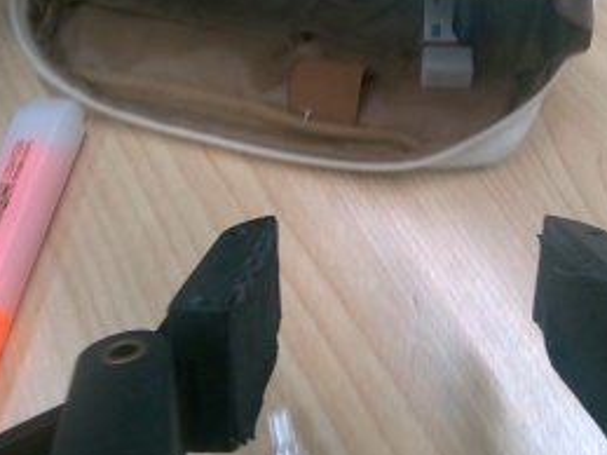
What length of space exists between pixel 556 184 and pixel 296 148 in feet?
0.291

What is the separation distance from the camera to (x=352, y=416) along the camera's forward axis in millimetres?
145

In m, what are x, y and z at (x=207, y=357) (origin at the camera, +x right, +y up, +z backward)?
(-0.013, -0.018, -0.072)

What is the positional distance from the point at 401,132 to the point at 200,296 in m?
0.115

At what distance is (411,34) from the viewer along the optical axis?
187 mm

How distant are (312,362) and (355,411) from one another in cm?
1.9

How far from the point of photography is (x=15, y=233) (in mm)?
180

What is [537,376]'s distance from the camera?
0.138 m

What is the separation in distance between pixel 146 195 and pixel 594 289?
6.07 inches

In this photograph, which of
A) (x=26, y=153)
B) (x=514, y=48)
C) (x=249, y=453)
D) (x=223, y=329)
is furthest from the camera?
(x=26, y=153)

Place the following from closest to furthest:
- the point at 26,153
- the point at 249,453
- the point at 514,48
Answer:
the point at 249,453, the point at 514,48, the point at 26,153

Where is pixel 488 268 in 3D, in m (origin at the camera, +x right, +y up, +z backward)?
(0.058, -0.013, -0.154)

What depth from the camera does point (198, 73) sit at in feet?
0.648

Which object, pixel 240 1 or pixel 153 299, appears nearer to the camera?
pixel 153 299

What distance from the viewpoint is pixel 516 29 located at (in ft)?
0.561

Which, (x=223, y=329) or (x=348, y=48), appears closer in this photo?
(x=223, y=329)

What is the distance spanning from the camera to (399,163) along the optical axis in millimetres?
164

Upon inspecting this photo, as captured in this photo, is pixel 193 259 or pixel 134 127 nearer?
pixel 193 259

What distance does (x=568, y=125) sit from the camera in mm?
168

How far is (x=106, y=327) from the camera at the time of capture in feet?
0.563

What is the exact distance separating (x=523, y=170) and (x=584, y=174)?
0.78 inches

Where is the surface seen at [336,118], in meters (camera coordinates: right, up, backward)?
(0.012, 0.038, -0.176)

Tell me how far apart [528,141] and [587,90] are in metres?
0.031
